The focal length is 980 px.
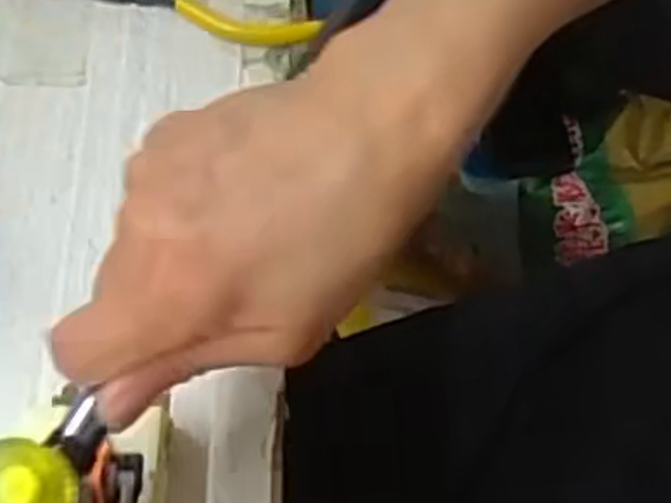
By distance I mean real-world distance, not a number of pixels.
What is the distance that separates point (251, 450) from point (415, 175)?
0.12 m

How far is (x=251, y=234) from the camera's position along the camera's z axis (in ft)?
0.80

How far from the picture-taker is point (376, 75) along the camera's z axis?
25.9cm

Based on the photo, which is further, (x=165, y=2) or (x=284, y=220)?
(x=165, y=2)

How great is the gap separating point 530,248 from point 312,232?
67.1 centimetres

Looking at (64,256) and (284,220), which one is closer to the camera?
(284,220)

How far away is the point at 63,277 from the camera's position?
354 mm

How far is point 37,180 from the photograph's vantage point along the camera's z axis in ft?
1.23

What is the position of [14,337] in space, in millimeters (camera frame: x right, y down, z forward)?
(-112, 30, 341)

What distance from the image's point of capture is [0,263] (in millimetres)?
357

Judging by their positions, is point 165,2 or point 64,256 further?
point 165,2

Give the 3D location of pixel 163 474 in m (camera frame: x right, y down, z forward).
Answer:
(-0.056, 0.072, 0.323)

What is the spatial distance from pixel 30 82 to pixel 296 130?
18.3 cm

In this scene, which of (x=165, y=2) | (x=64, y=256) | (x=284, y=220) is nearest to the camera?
(x=284, y=220)

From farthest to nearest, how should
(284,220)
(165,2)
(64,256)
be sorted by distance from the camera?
(165,2) → (64,256) → (284,220)

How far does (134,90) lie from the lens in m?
0.39

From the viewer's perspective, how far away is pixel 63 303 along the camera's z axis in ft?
1.15

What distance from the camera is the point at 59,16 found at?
0.41 m

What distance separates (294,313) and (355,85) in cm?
6.3

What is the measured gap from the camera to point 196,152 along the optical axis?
0.856 ft

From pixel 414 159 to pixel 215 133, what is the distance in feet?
0.18

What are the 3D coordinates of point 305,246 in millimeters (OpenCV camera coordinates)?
(-8, -2, 247)

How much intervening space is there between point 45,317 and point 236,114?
0.12 metres
